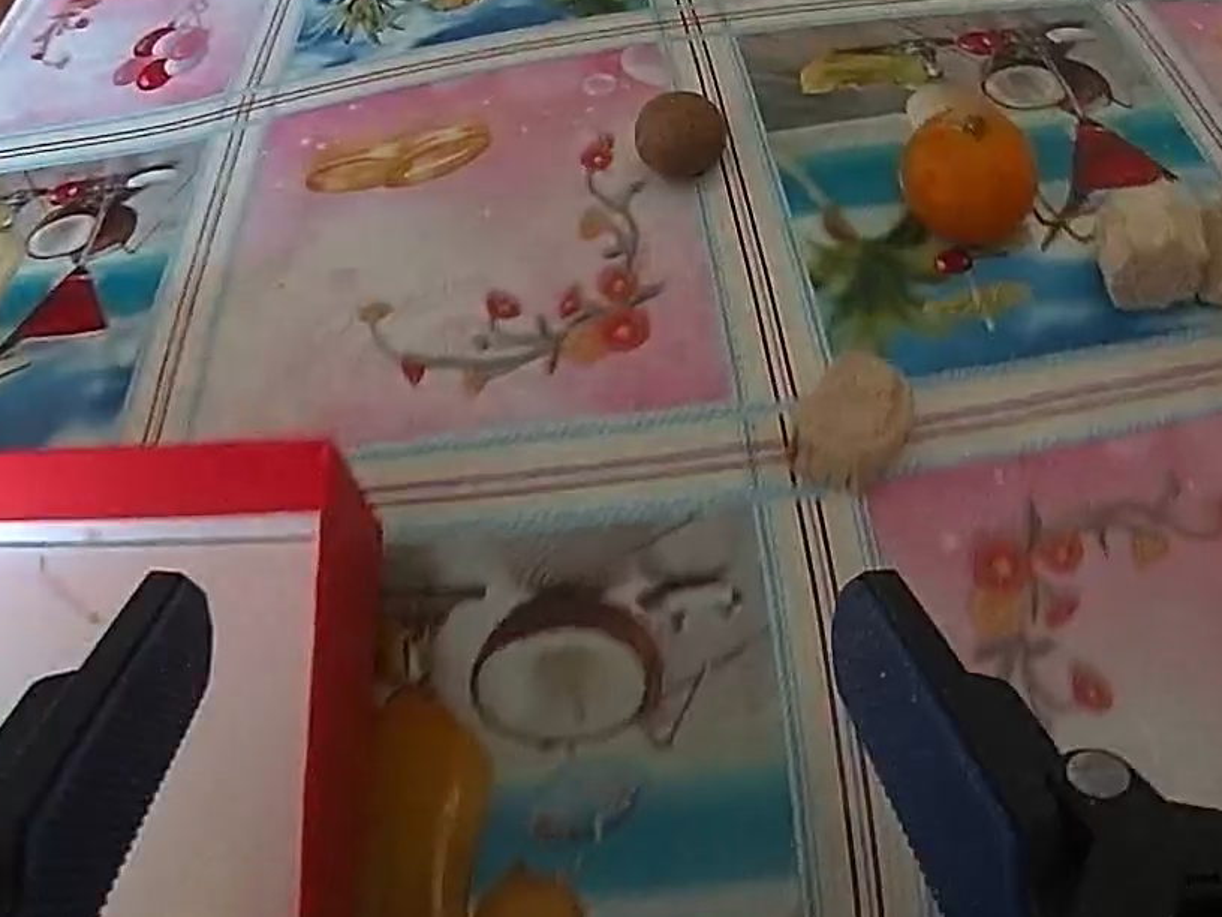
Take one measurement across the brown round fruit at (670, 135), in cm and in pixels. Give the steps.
Actual size ≈ 2.3 cm
Edge pixels: (634, 135), (725, 135)
Apparent size = 725 - 634 = 91 px
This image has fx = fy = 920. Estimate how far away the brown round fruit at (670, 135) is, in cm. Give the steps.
Depth = focal length * actual size / apparent size = 920 * 2.3 / 91 = 23.3 cm
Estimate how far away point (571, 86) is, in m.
0.26
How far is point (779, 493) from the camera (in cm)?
16.9
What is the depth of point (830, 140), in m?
0.23
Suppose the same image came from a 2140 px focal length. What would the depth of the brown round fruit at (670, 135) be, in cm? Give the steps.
Depth = focal length * actual size / apparent size = 2140 * 2.3 / 91 = 54.1 cm
